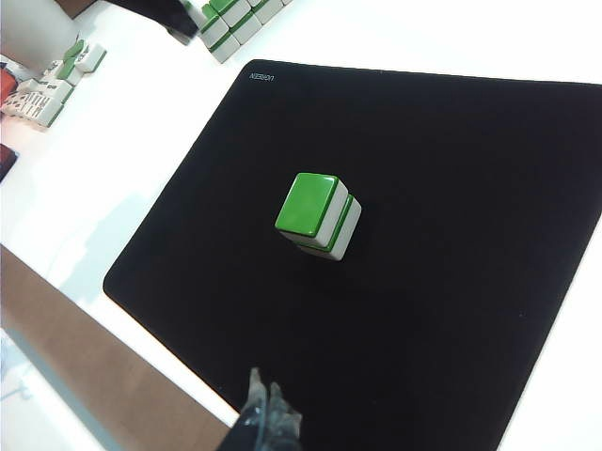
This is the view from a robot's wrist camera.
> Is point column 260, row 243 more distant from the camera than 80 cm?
no
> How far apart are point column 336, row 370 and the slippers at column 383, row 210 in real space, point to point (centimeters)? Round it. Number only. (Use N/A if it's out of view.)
N/A
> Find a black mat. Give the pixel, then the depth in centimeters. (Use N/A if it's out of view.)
column 451, row 244, 26 cm
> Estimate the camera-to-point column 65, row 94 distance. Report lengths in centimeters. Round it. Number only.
69
